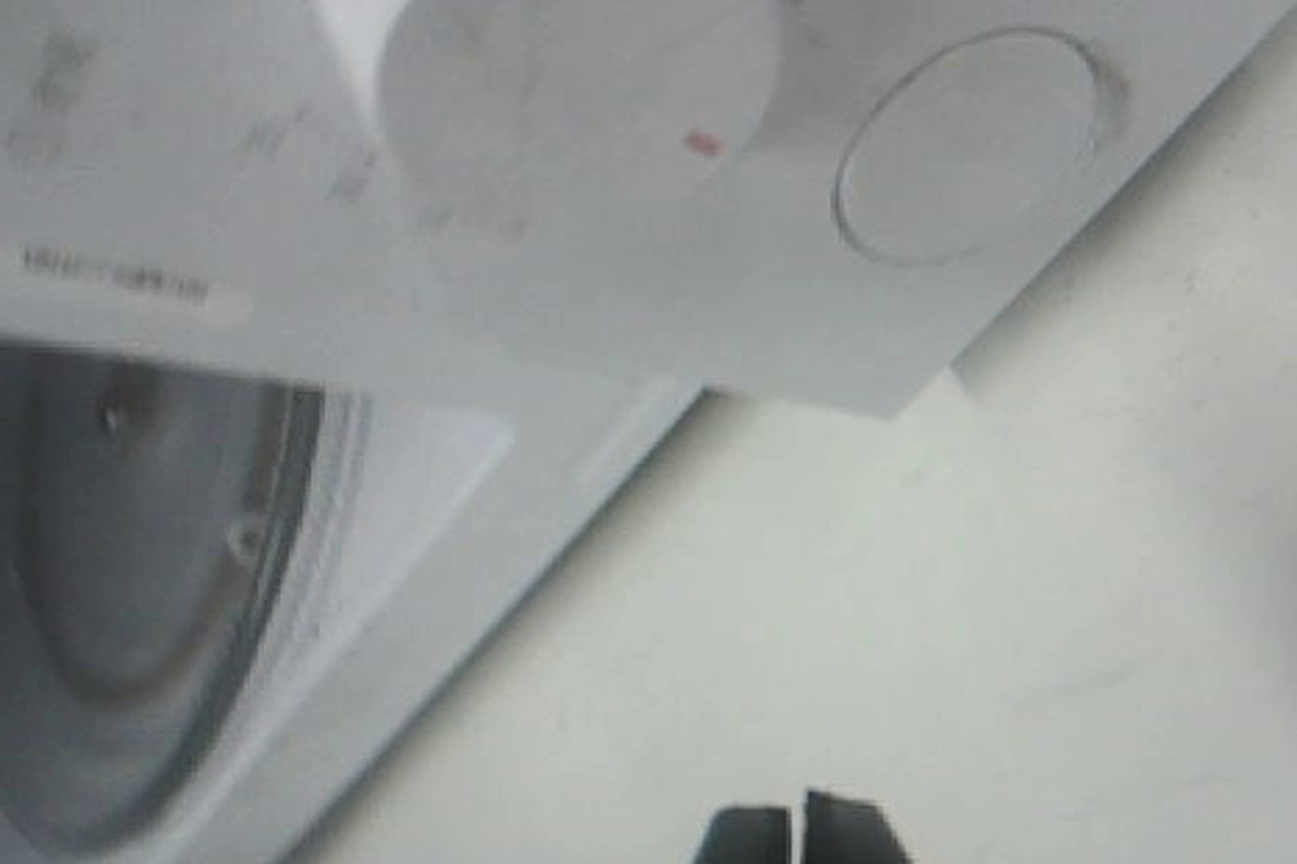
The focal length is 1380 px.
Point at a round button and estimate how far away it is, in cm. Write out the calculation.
Pixel: (967, 145)
Edge pixels: (855, 244), (1081, 51)
Size in pixels = sqrt((1081 - 855)**2 + (244 - 51)**2) = 297 px
True size ~ 3.4 cm
Distance = focal length * true size / size in pixels = 1380 * 3.4 / 297 = 15.8 cm
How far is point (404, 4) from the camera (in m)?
0.10
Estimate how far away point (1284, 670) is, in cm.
18.1
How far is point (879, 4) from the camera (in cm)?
14.2
